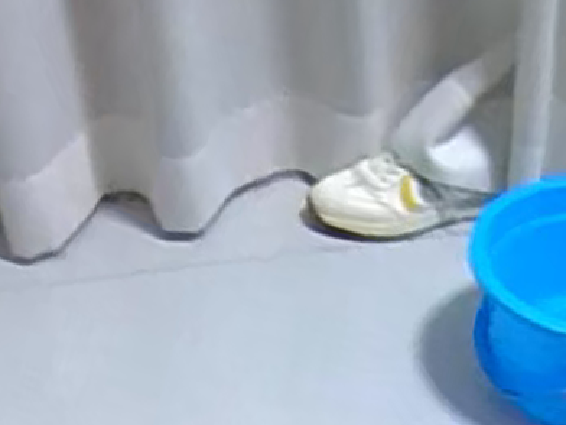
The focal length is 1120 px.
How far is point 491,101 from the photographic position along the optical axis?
1144mm

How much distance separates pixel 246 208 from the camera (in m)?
1.205

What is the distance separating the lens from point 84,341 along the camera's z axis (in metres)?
1.167

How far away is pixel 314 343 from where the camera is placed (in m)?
1.114

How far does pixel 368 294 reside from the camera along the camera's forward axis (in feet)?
3.709

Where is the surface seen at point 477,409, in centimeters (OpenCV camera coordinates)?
(17.4, 17.6, 99.3)

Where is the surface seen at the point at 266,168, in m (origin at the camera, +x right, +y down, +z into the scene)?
(-0.018, -0.048, 1.222)

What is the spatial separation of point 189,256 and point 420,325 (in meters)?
0.265

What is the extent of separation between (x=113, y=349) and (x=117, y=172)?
0.610 ft

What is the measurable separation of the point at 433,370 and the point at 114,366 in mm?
337

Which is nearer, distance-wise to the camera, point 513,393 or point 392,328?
point 513,393

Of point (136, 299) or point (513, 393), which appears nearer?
point (513, 393)

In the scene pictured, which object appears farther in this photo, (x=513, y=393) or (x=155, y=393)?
(x=155, y=393)

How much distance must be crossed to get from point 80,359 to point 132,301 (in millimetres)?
80

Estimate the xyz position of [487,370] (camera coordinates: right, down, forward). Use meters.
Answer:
(0.180, 0.139, 0.979)

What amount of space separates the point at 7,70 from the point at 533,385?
0.591m

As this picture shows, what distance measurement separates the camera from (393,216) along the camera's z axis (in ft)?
3.834

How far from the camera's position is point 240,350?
113.5cm

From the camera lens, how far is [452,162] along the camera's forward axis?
3.806 ft

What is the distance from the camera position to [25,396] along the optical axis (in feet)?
3.797

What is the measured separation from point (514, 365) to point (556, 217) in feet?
0.476
